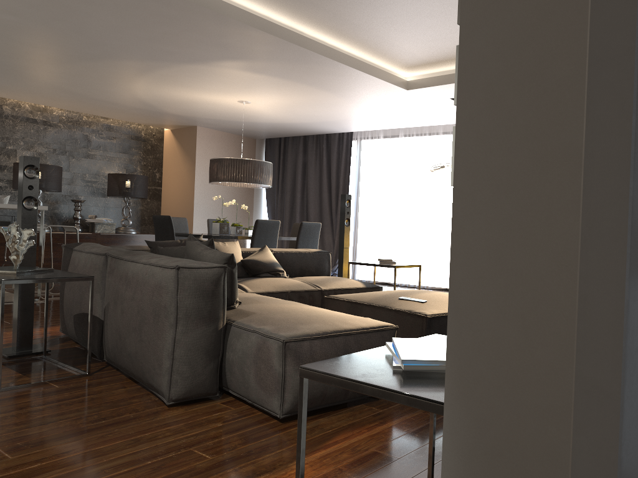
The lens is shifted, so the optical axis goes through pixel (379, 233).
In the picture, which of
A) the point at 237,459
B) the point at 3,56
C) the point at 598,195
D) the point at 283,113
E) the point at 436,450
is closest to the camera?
the point at 598,195

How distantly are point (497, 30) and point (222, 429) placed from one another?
2.14 meters

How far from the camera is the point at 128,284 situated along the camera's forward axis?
2982 millimetres

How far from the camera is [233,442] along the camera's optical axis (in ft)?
7.30

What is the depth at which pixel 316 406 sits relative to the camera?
2574 mm

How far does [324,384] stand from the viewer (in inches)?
101

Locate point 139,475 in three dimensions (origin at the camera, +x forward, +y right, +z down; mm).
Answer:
(1895, -829, 839)

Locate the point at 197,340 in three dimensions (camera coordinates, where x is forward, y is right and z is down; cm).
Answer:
(264, -87, 52)

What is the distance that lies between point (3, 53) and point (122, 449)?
5.09 m

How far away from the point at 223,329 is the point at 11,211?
22.1 feet

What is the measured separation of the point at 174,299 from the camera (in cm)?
260

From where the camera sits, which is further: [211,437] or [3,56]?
[3,56]

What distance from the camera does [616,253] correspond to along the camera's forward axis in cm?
33

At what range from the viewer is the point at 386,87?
6137 millimetres

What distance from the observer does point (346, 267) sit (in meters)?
5.93

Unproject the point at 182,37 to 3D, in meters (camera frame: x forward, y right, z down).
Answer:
(4.76, -1.71, -1.71)

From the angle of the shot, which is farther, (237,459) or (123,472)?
(237,459)

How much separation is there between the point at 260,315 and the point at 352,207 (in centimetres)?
662

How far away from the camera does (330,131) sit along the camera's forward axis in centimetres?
904

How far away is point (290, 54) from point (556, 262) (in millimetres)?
4879

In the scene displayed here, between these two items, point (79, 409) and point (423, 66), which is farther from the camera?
point (423, 66)

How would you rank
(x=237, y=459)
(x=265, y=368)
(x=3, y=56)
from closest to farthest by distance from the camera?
1. (x=237, y=459)
2. (x=265, y=368)
3. (x=3, y=56)

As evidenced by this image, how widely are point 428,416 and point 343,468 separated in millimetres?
729
